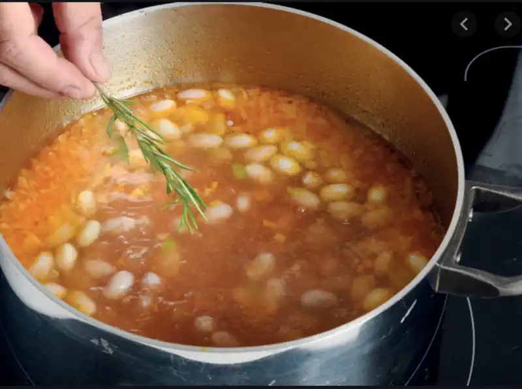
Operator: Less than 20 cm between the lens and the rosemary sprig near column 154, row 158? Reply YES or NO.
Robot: NO.
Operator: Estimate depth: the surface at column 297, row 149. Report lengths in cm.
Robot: Depth: 56.4 cm.
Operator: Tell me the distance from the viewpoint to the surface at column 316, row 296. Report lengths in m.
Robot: It's roughly 0.493 m from the lens.
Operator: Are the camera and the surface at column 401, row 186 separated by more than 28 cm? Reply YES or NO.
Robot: YES.
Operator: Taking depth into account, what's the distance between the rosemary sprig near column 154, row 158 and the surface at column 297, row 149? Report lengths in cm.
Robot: Around 9.8 cm, point to point.
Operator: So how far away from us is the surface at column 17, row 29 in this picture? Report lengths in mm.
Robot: That's 450 mm.
